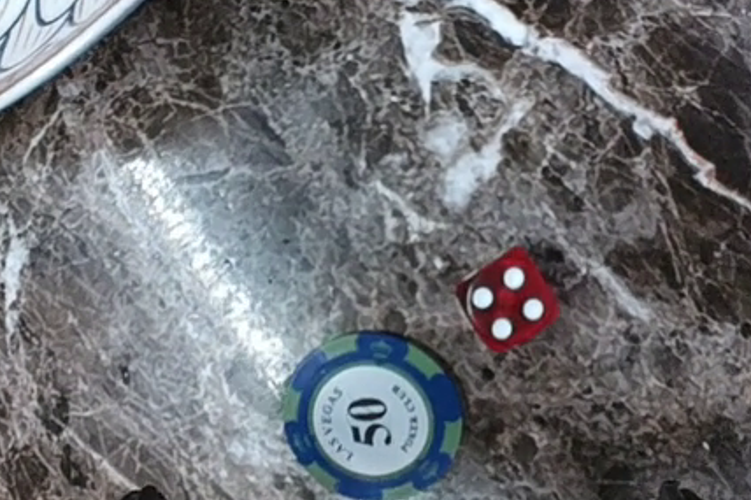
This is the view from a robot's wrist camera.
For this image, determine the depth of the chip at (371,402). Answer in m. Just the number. 0.126
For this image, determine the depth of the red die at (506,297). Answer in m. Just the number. 0.110
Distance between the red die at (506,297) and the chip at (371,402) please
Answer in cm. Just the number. 4.0
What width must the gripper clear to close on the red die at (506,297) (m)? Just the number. 0.016
